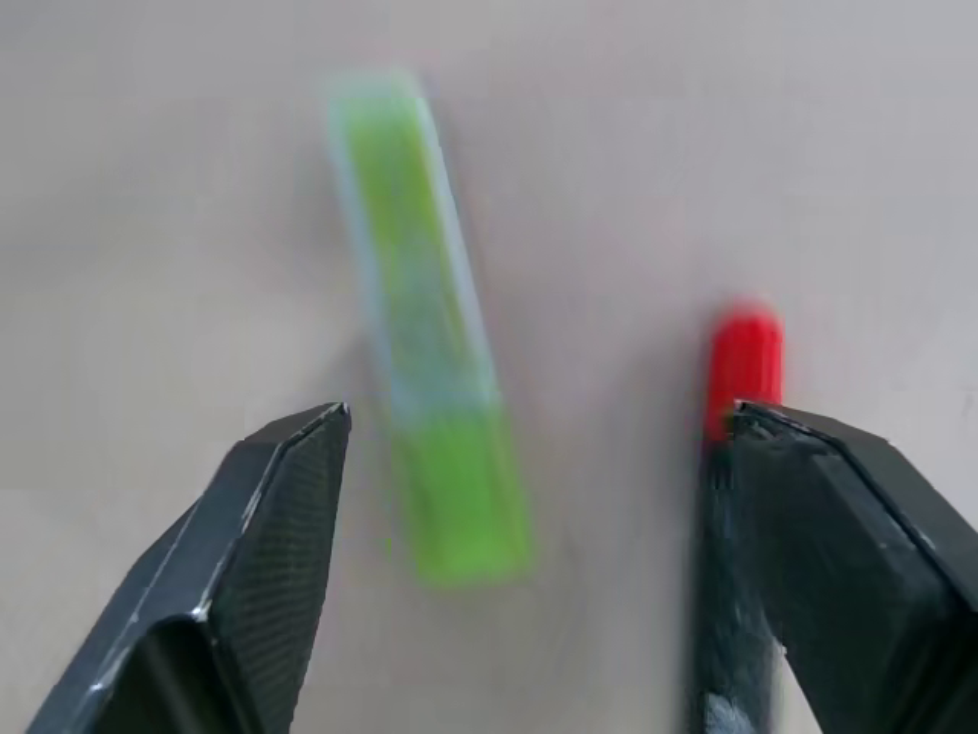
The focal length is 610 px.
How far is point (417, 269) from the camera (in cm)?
13.7
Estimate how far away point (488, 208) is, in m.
0.14
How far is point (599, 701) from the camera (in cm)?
12.7
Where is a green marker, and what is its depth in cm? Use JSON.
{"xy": [430, 358], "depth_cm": 13.5}
